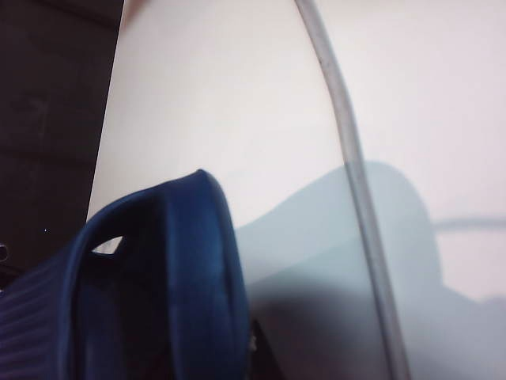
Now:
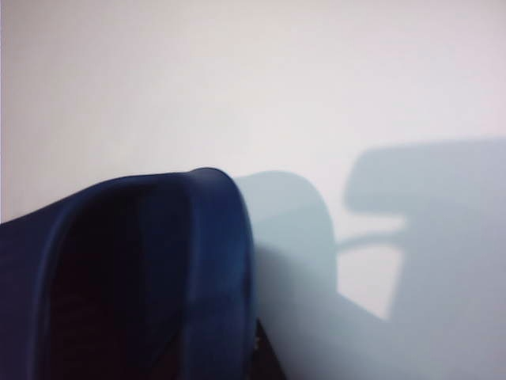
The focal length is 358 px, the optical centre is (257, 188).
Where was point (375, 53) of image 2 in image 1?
[257, 107]
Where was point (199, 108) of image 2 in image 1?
[199, 154]
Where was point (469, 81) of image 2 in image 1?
[285, 115]
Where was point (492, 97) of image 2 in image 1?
[292, 121]
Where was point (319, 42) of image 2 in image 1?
[239, 105]
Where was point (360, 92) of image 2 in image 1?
[253, 129]
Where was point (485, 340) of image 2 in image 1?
[291, 241]
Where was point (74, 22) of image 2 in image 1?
[146, 114]
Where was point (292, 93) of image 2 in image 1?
[231, 136]
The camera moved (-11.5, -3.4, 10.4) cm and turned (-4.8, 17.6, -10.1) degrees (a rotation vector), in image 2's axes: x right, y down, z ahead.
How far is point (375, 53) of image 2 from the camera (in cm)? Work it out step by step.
Same point in image 1: (257, 107)
Lens distortion: small
Without the rotation = (257, 107) rotated by (4.8, -17.6, 10.1) degrees = (161, 62)
Parallax in x = 161 - 375 = -214 px
Pixels from centre = 161 - 257 = -96 px
Depth = (focal length * move right - pixels from centre * move ahead) / parallax = (358 * (-11.5) - (-96) * 10.4) / (-214) = (-4117 - (-998.4)) / (-214) = -3118.6 / (-214) = 14.6 cm
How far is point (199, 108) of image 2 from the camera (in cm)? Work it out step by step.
Same point in image 1: (199, 154)
Lens distortion: small
Without the rotation = (199, 154) rotated by (4.8, -17.6, 10.1) degrees = (86, 97)
Parallax in x = 86 - 199 = -113 px
Pixels from centre = 86 - 257 = -171 px
Depth = (focal length * move right - pixels from centre * move ahead) / parallax = (358 * (-11.5) - (-171) * 10.4) / (-113) = (-4117 - (-1778.4)) / (-113) = -2338.6 / (-113) = 20.7 cm
